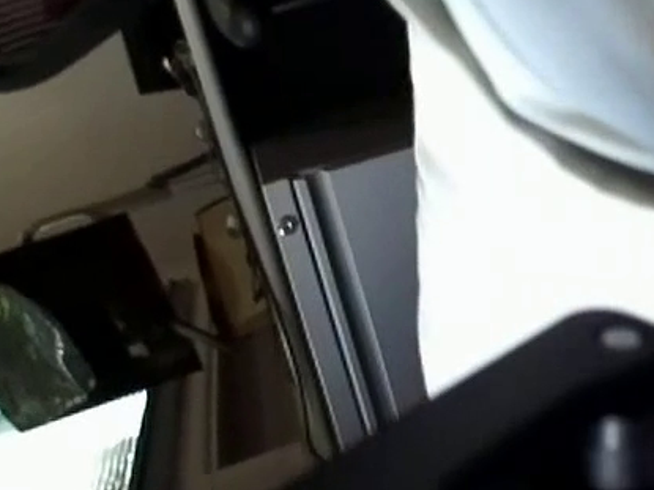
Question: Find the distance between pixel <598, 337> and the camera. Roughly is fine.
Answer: 5 in.

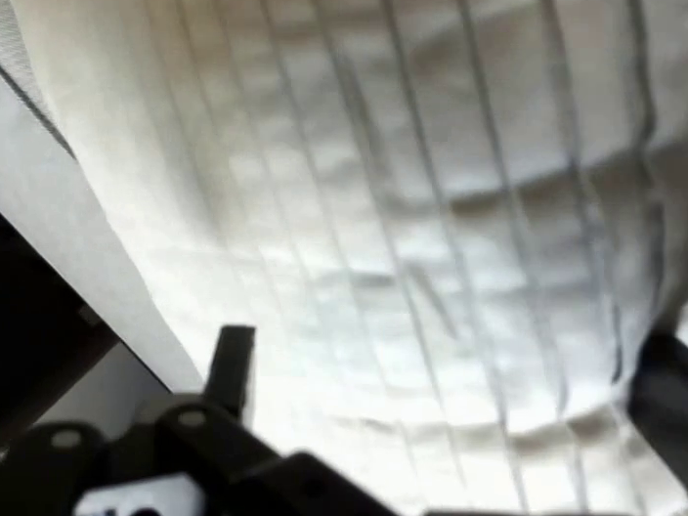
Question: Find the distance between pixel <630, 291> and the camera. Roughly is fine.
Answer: 6 in.

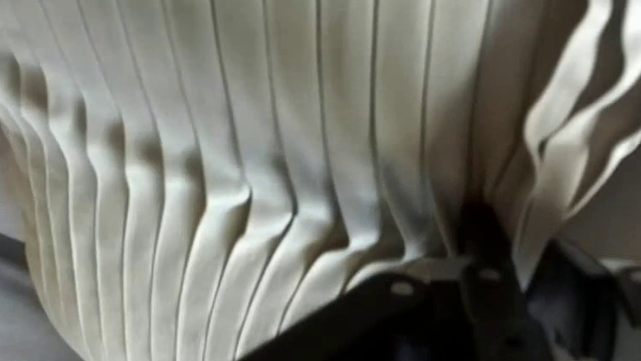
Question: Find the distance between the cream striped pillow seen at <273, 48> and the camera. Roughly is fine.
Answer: 6 in.

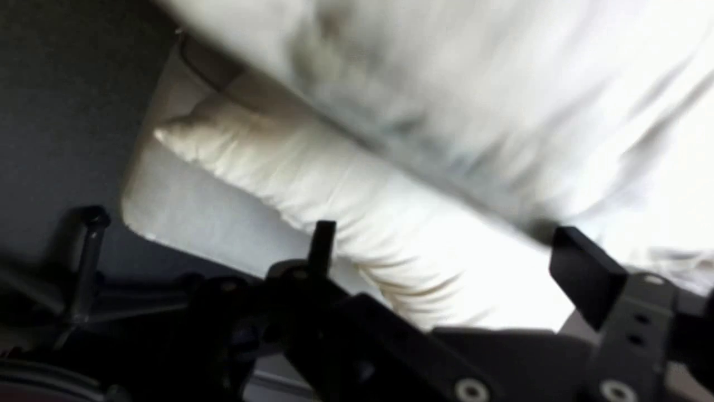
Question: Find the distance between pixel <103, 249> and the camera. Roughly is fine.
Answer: 48 in.

